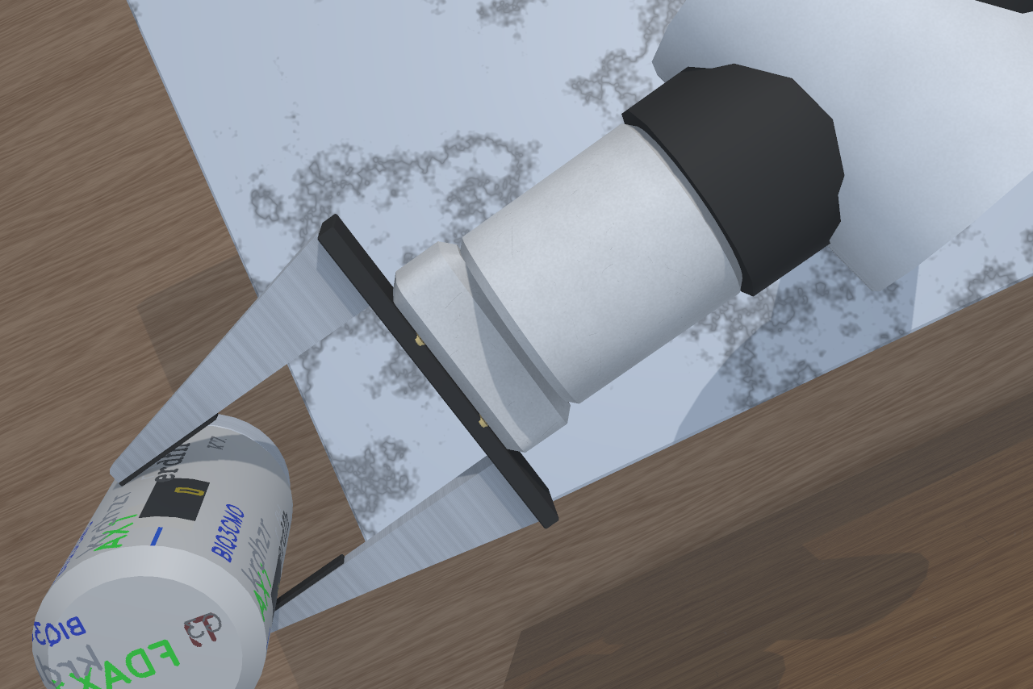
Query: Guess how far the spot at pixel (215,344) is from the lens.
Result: 4.4 feet
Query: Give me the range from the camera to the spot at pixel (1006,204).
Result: 2.2 feet
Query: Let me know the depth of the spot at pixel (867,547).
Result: 2.8 feet
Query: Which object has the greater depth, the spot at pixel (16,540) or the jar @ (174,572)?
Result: The spot at pixel (16,540)
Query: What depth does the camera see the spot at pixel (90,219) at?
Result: 4.4 feet
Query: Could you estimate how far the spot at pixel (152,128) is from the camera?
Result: 4.5 feet
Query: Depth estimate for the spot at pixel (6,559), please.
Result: 4.3 feet
